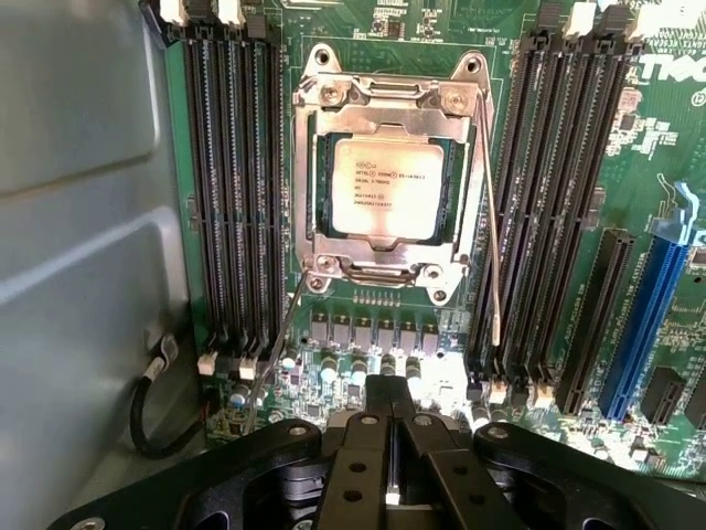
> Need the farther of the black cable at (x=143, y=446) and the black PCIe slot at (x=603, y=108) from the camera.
The black cable.
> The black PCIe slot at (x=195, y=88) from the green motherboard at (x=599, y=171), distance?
~0.162 m.
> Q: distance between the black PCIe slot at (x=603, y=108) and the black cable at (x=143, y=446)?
~0.223 m.
